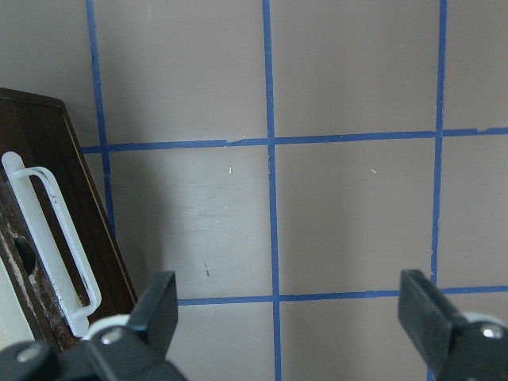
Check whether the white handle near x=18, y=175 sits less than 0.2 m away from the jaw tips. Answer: No.
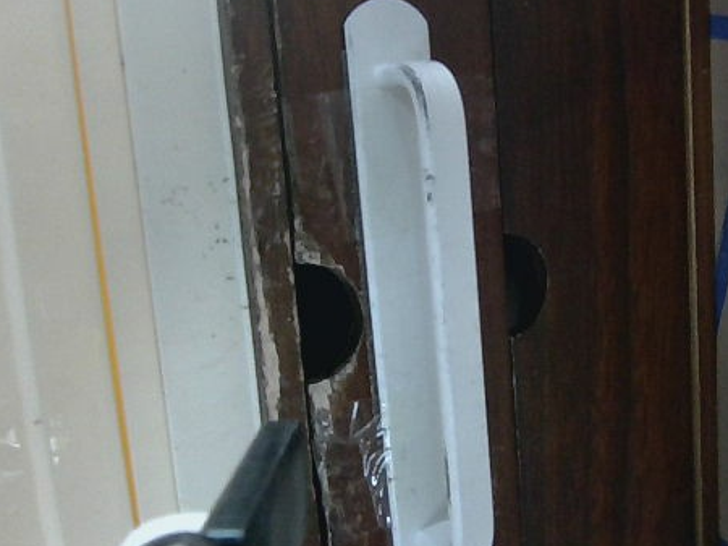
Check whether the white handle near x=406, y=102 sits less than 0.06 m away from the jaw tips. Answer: No.
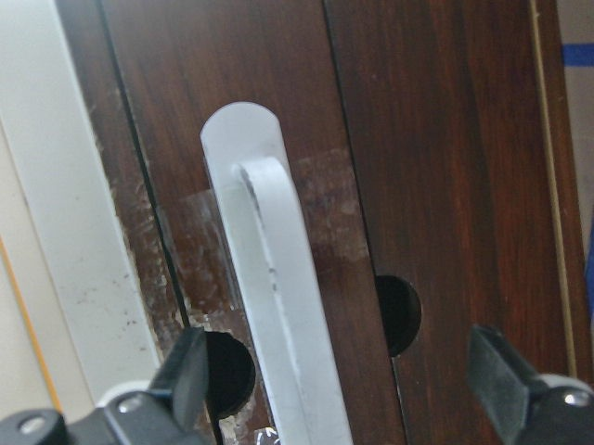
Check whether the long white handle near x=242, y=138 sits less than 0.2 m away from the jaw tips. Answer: Yes.
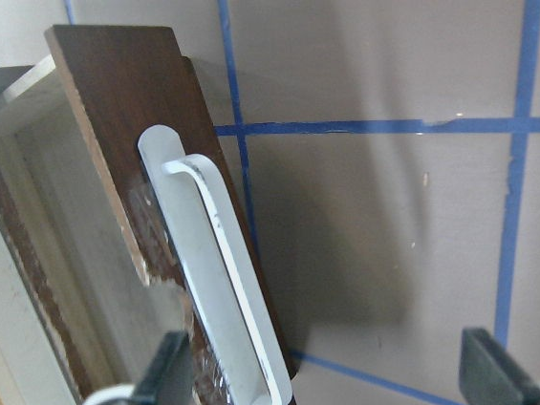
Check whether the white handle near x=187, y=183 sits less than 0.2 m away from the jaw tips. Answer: Yes.
